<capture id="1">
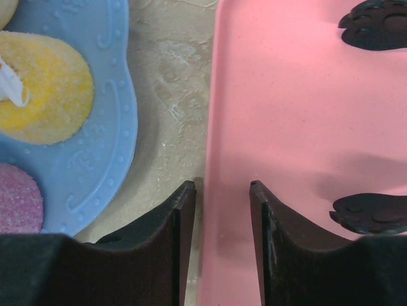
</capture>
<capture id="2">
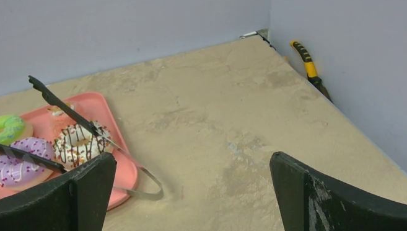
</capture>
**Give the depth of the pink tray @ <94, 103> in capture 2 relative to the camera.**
Approximately 40.9 cm.

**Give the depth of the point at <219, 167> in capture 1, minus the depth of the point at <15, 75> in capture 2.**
-32.7 cm.

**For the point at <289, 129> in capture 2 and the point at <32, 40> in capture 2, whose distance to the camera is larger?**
The point at <32, 40> in capture 2.

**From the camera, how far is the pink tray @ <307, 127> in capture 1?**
Approximately 14.7 cm.

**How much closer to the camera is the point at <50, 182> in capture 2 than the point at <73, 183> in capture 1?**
5.2 cm.

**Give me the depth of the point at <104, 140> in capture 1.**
Approximately 14.5 cm.

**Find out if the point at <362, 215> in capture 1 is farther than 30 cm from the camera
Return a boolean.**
False

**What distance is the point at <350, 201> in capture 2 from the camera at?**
Approximately 8.0 cm.

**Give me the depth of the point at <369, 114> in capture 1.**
Approximately 14.4 cm.

